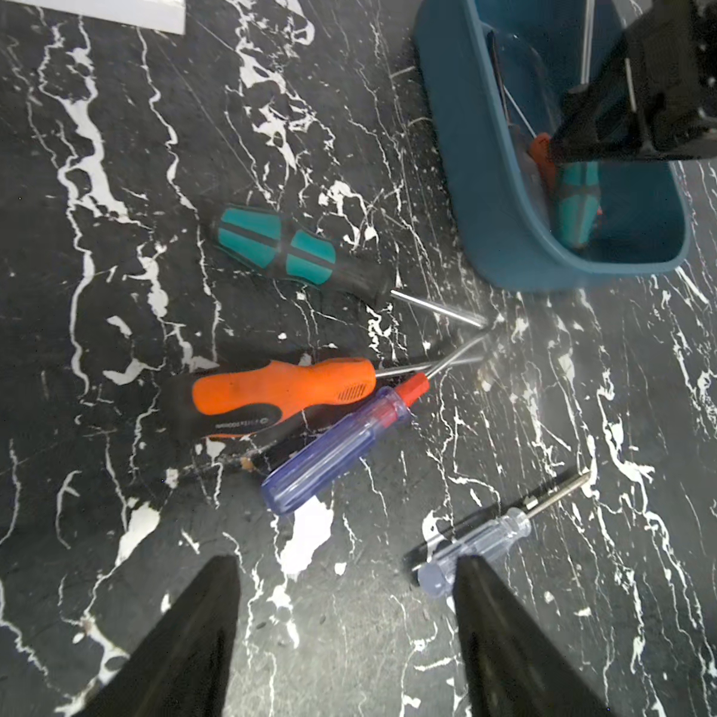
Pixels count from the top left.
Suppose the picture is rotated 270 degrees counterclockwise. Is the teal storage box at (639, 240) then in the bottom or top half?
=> Bottom.
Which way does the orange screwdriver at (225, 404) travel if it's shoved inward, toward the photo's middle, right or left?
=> Right.
